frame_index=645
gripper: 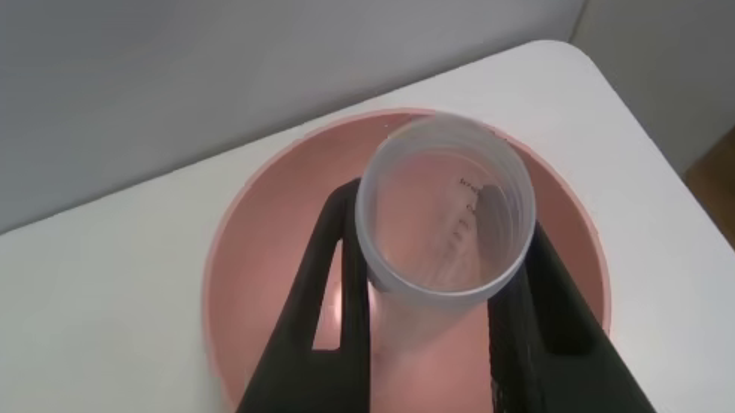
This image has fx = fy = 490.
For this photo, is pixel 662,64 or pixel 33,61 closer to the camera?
pixel 33,61

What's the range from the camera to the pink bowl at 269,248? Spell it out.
twenty-one centimetres

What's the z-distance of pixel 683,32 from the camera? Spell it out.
thirty-nine centimetres

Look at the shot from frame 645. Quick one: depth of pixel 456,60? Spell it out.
thirty-one centimetres

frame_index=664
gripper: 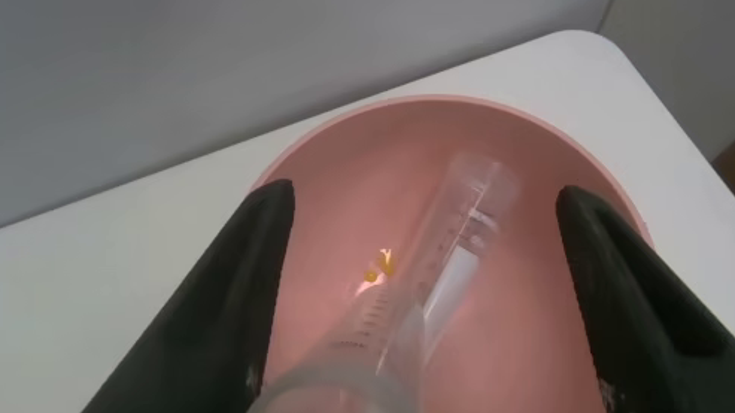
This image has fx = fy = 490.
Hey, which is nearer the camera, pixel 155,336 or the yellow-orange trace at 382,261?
pixel 155,336

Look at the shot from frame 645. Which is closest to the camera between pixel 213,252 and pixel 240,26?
pixel 213,252

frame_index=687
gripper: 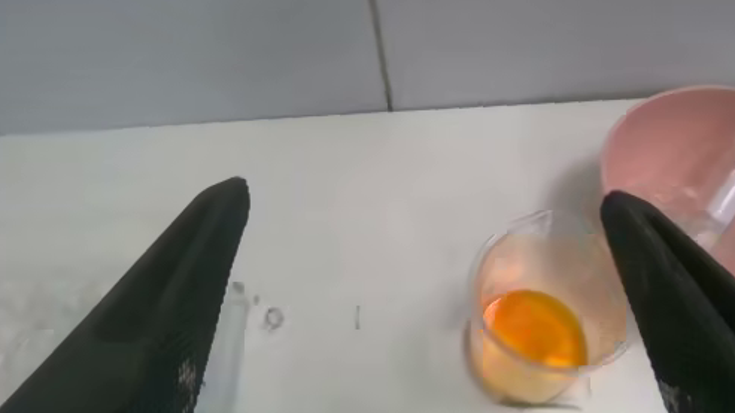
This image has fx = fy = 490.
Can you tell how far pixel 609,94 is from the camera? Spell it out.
forty-one centimetres

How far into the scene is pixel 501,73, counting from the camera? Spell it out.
thirty-nine centimetres

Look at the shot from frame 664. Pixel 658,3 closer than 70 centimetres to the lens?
yes

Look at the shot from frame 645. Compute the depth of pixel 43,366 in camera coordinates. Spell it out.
twenty-five centimetres

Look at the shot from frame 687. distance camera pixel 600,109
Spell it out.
forty centimetres

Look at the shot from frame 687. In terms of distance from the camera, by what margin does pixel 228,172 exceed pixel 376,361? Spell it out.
eleven centimetres

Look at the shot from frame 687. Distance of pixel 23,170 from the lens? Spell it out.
forty-seven centimetres

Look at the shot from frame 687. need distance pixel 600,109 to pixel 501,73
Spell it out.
nine centimetres

